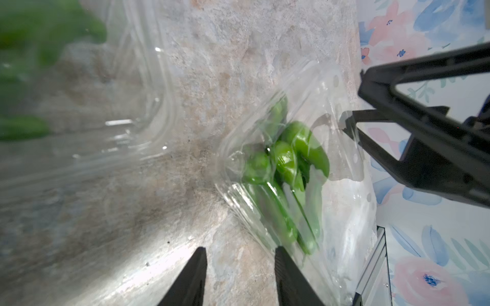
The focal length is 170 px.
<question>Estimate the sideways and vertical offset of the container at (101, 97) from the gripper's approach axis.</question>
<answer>left 7.8 centimeters / up 7.2 centimeters</answer>
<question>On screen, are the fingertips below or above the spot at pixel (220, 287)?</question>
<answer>above</answer>
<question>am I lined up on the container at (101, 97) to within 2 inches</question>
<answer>nope</answer>
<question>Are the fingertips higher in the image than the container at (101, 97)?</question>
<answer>nope</answer>
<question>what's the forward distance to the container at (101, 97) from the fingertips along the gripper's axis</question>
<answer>approximately 3.7 centimeters</answer>
